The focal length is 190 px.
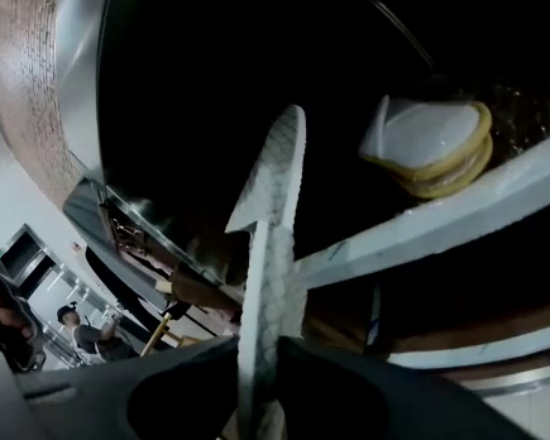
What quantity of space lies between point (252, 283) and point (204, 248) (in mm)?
150

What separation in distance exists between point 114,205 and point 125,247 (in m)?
0.15

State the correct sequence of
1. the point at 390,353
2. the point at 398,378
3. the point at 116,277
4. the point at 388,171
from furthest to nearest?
the point at 116,277
the point at 390,353
the point at 388,171
the point at 398,378

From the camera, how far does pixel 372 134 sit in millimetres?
208

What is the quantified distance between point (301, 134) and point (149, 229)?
0.19 meters

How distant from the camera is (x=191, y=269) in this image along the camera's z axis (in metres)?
0.26

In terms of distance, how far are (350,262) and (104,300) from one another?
332.9 centimetres

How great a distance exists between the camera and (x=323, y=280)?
18.1cm

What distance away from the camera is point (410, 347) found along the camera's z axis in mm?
272

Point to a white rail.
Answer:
[513,166]

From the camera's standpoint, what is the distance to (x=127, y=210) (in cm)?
18.9

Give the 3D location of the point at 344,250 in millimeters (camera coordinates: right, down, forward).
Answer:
(61, 26, 162)

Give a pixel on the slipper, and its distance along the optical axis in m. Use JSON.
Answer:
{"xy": [268, 276], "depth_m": 0.094}

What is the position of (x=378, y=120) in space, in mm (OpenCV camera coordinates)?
(118, -114, 197)

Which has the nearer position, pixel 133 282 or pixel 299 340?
pixel 299 340

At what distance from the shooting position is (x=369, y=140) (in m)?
0.21

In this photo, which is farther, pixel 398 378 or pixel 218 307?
pixel 218 307

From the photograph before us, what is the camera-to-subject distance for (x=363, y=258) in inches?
5.83

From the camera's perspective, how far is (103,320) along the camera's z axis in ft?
6.40
